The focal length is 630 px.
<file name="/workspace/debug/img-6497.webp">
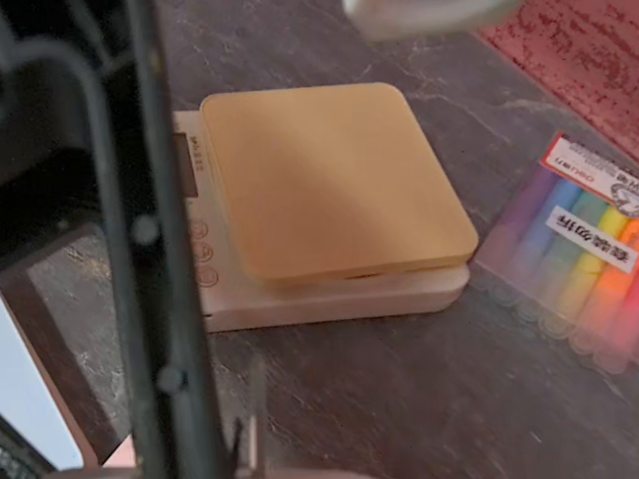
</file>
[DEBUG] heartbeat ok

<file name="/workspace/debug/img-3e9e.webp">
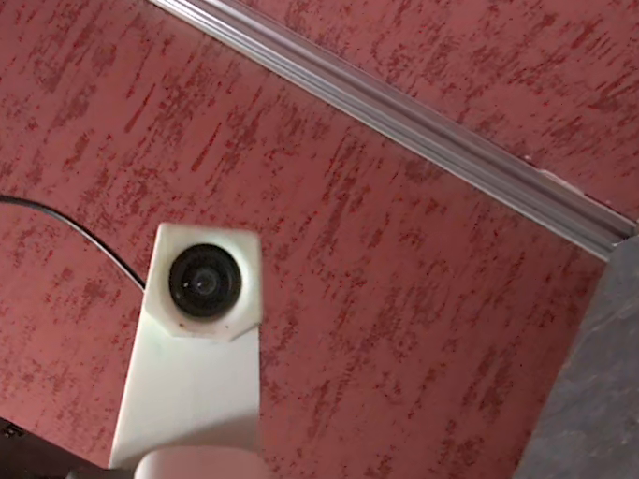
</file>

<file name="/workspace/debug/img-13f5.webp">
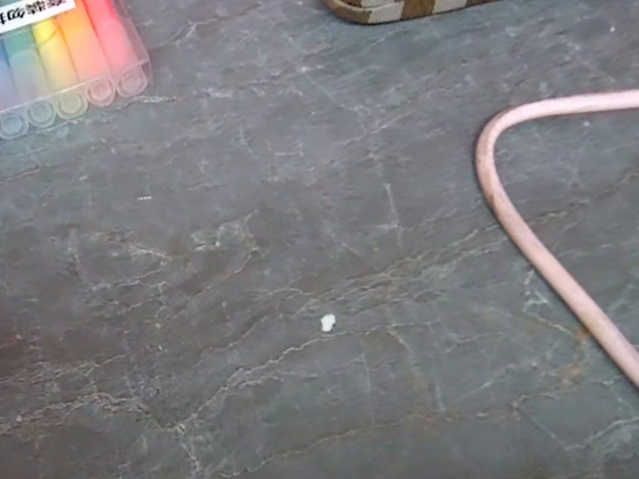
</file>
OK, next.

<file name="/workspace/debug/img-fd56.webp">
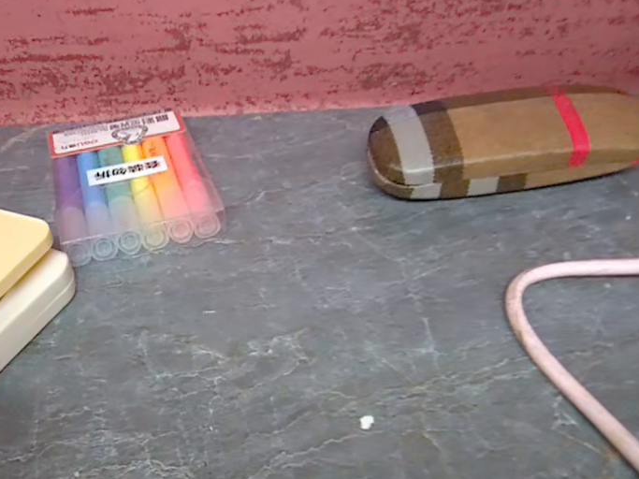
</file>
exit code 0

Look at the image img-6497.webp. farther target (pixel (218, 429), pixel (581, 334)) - Pixel (581, 334).
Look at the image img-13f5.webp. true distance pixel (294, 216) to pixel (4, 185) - 13.5 centimetres.
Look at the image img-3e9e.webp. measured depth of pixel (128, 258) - 67.5 centimetres.
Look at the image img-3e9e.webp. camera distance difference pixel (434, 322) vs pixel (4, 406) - 13.6 centimetres.
